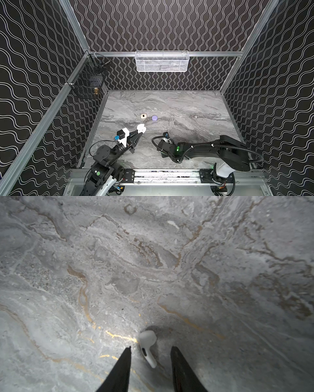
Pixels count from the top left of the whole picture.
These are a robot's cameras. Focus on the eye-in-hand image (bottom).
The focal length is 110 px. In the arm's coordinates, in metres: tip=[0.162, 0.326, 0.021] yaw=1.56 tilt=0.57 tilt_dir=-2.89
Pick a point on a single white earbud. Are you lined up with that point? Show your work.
Single white earbud: pixel (147, 339)
Where the gripper would land: (152, 347)
Offset right in the image ≈ -0.004 m
Offset up in the image ≈ 0.007 m
Image right, in the arm's axes = (cos(yaw), sin(yaw)) = (cos(1.56), sin(1.56)) = (0.011, 1.000)
Image up, in the arm's axes = (-sin(yaw), cos(yaw)) = (-1.000, 0.011)
Move = offset right × image right + offset up × image up = -0.004 × (0.011, 1.000) + 0.007 × (-1.000, 0.011) = (-0.007, -0.004) m
New position = tip + move = (0.162, 0.326) + (-0.007, -0.004) = (0.155, 0.322) m
Length of the move = √((-0.007)² + (-0.004)²) = 0.008 m
Lined up (within 0.02 m)? 0.008 < 0.02, so yes
